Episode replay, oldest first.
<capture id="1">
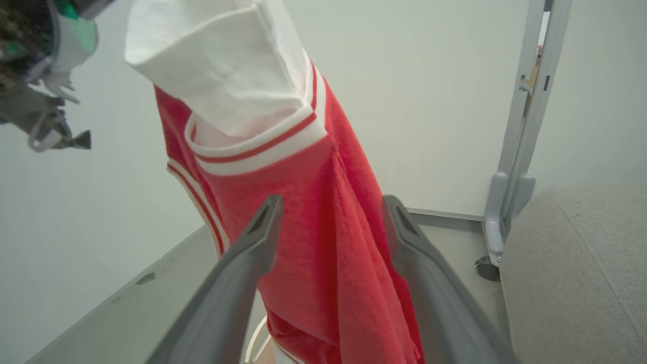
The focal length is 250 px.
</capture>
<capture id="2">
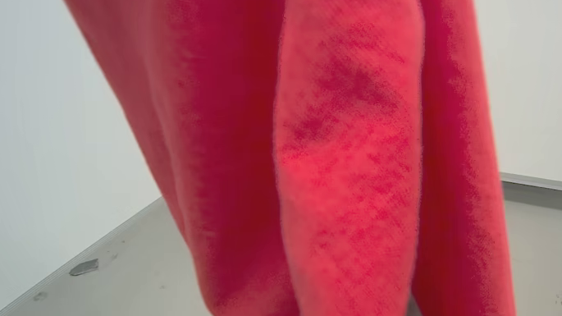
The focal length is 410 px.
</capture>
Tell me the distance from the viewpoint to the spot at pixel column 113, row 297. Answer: Its depth is about 814 mm.
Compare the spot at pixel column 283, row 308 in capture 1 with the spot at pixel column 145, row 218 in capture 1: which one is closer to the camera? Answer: The spot at pixel column 283, row 308 in capture 1 is closer to the camera.
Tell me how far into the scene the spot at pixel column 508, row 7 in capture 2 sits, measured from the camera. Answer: Depth: 665 mm.
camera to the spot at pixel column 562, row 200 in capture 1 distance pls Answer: 414 mm.
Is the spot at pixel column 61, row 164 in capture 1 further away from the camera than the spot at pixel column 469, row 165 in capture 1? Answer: no
